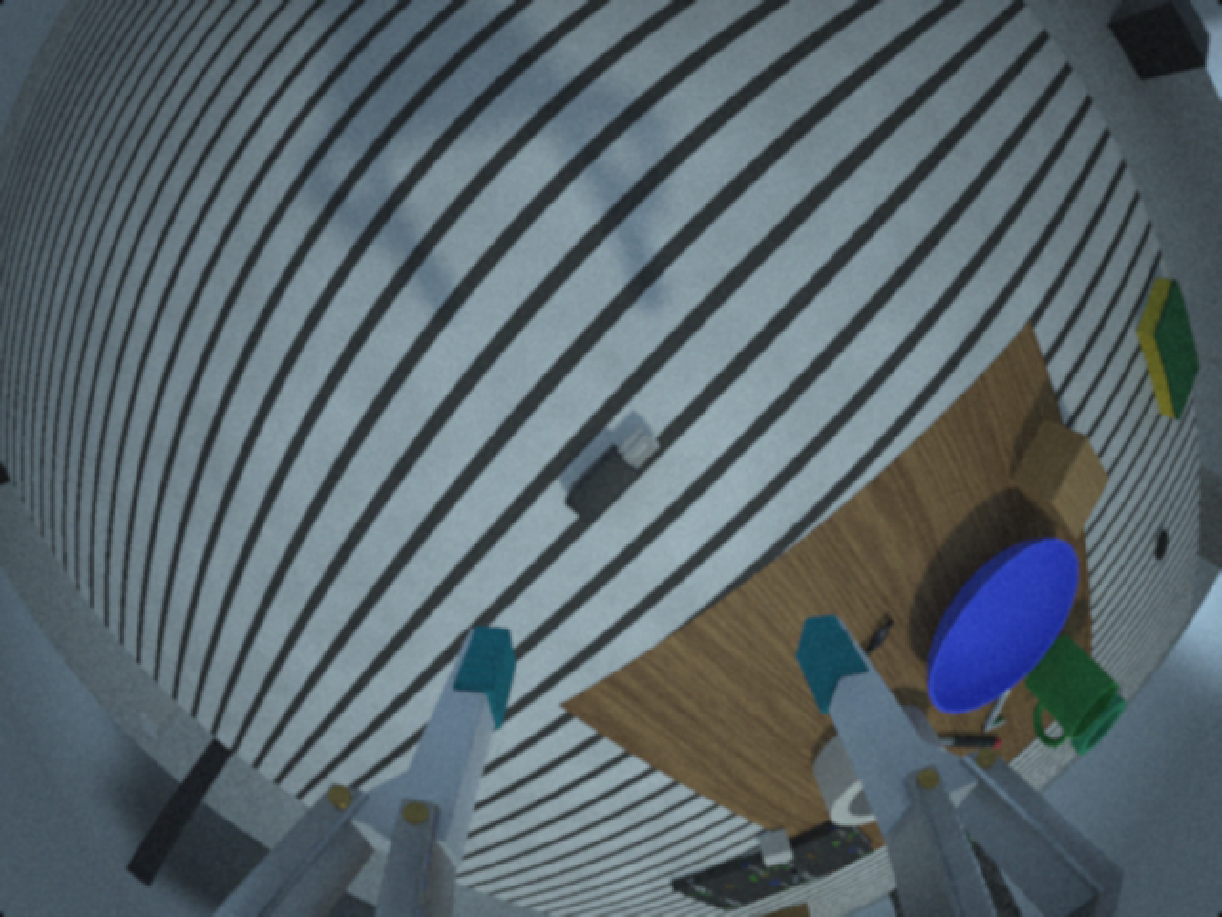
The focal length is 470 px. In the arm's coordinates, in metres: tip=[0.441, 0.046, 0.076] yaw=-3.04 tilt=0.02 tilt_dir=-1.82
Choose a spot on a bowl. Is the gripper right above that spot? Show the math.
Bowl: pixel (1001, 623)
Where the gripper would land: (635, 479)
Offset right in the picture ≈ 0.290 m
Offset up in the picture ≈ -0.127 m
Picture right, in the arm's axes = (cos(yaw), sin(yaw)) = (cos(-3.04), sin(-3.04)) = (-0.995, -0.101)
Picture up, in the arm's axes = (-sin(yaw), cos(yaw)) = (0.101, -0.995)
Move = offset right × picture right + offset up × picture up = 0.290 × (-0.995, -0.101) + (-0.127) × (0.101, -0.995) = (-0.301, 0.097) m
Goal = tip + move = (0.441, 0.046) + (-0.301, 0.097) = (0.140, 0.143) m
Distance to move = √((-0.301)² + 0.097²) = 0.316 m
Lined up (within 0.02 m)? 0.316 ≥ 0.02, so no
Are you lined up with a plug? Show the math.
Plug: pixel (610, 476)
Where the gripper would land: (635, 479)
Offset right in the picture ≈ -0.013 m
Offset up in the picture ≈ 0.006 m
Picture right, in the arm's axes = (cos(yaw), sin(yaw)) = (cos(-3.04), sin(-3.04)) = (-0.995, -0.101)
Picture up, in the arm's axes = (-sin(yaw), cos(yaw)) = (0.101, -0.995)
Move = offset right × picture right + offset up × picture up = -0.013 × (-0.995, -0.101) + 0.006 × (0.101, -0.995) = (0.014, -0.005) m
Goal = tip + move = (0.441, 0.046) + (0.014, -0.005) = (0.455, 0.041) m
Distance to move = √(0.014² + (-0.005)²) = 0.015 m
Lined up (within 0.02 m)? 0.015 < 0.02, so yes
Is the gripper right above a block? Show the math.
Block: pixel (1060, 476)
Where the gripper would land: (635, 479)
Offset right in the picture ≈ 0.255 m
Offset up in the picture ≈ 0.007 m
Picture right, in the arm's axes = (cos(yaw), sin(yaw)) = (cos(-3.04), sin(-3.04)) = (-0.995, -0.101)
Picture up, in the arm's axes = (-sin(yaw), cos(yaw)) = (0.101, -0.995)
Move = offset right × picture right + offset up × picture up = 0.255 × (-0.995, -0.101) + 0.007 × (0.101, -0.995) = (-0.253, -0.033) m
Goal = tip + move = (0.441, 0.046) + (-0.253, -0.033) = (0.188, 0.013) m
Distance to move = √((-0.253)² + (-0.033)²) = 0.255 m
Lined up (within 0.02 m)? 0.255 ≥ 0.02, so no
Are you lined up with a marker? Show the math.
Marker: pixel (970, 742)
Where the gripper would land: (635, 479)
Offset right in the picture ≈ 0.330 m
Offset up in the picture ≈ -0.277 m
Picture right, in the arm's axes = (cos(yaw), sin(yaw)) = (cos(-3.04), sin(-3.04)) = (-0.995, -0.101)
Picture up, in the arm's axes = (-sin(yaw), cos(yaw)) = (0.101, -0.995)
Move = offset right × picture right + offset up × picture up = 0.330 × (-0.995, -0.101) + (-0.277) × (0.101, -0.995) = (-0.356, 0.242) m
Goal = tip + move = (0.441, 0.046) + (-0.356, 0.242) = (0.085, 0.288) m
Distance to move = √((-0.356)² + 0.242²) = 0.430 m
Lined up (within 0.02 m)? 0.430 ≥ 0.02, so no
